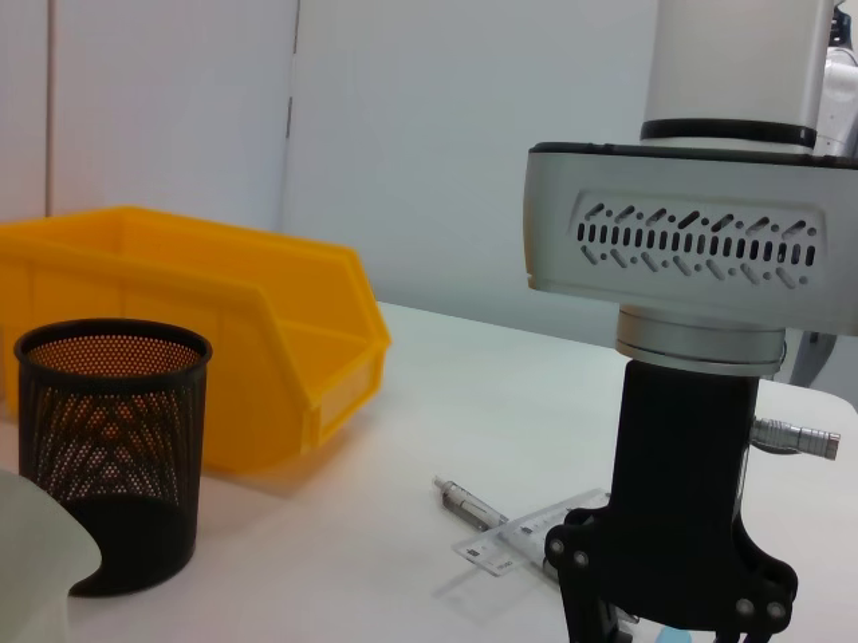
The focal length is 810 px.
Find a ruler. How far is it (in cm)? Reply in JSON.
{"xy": [530, 535], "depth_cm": 43.8}
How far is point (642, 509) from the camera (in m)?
0.248
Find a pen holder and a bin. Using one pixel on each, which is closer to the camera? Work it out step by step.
Pen holder: at (115, 449), depth ≈ 34.7 cm
Bin: at (201, 348), depth ≈ 39.1 cm
Compare the depths: 34.7 < 39.1
Closer to the camera: pen holder
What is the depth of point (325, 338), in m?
0.570
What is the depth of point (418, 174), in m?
0.908
